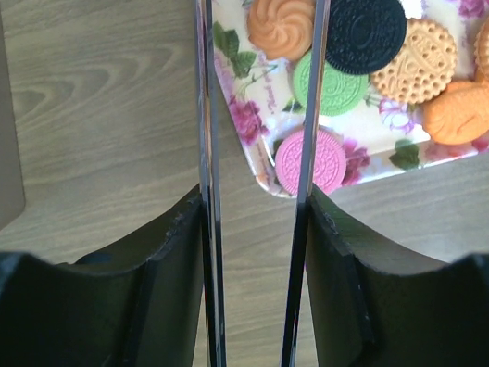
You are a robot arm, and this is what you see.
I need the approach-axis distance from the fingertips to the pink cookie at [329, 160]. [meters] 0.055 meters
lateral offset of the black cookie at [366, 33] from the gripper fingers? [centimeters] 5.8 centimeters to the right
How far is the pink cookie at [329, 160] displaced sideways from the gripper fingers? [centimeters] 4.5 centimeters to the right
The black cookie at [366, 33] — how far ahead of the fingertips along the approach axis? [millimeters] 84 millimeters
